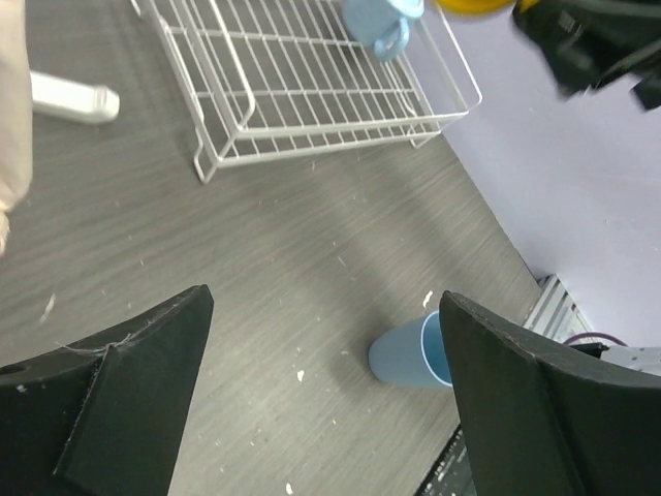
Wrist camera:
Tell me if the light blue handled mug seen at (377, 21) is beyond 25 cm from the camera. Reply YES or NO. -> YES
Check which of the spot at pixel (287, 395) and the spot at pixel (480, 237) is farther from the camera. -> the spot at pixel (480, 237)
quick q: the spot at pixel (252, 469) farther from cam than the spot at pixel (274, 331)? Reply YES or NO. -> NO
